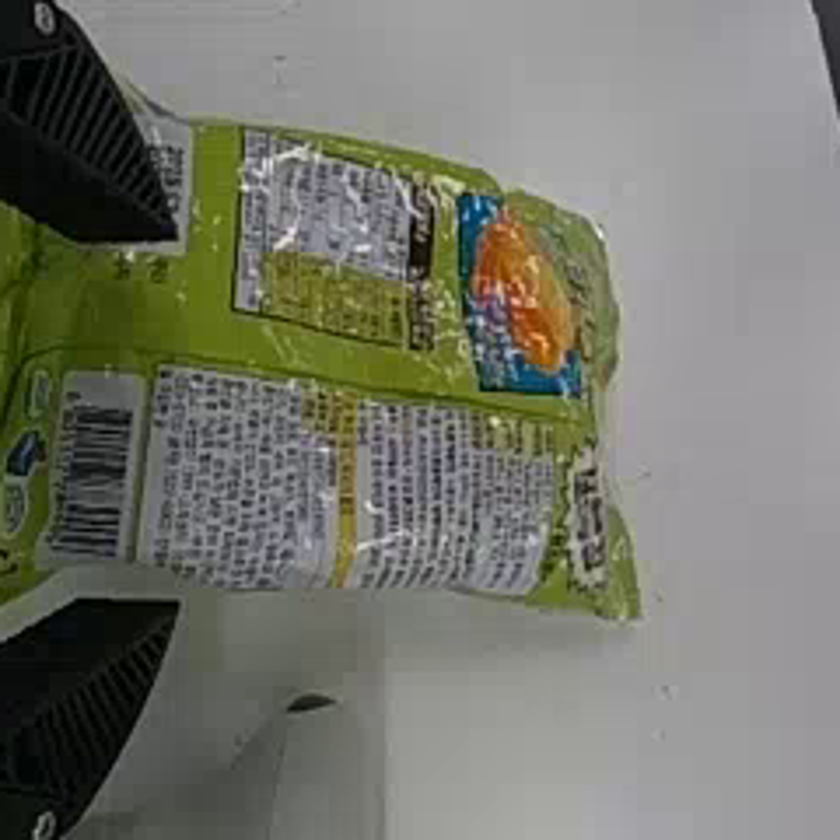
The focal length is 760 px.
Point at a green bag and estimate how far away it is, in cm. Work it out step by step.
Location: (274, 404)
Endpoints: (264, 132), (270, 587)
Size in pixels = sqrt((270 - 264)^2 + (587 - 132)^2) = 455 px
Real size ≈ 13.1 cm
Depth = focal length * real size / size in pixels = 760 * 13.1 / 455 = 21.9 cm
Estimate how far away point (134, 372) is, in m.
0.19
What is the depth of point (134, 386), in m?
0.19
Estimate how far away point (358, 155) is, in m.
0.24
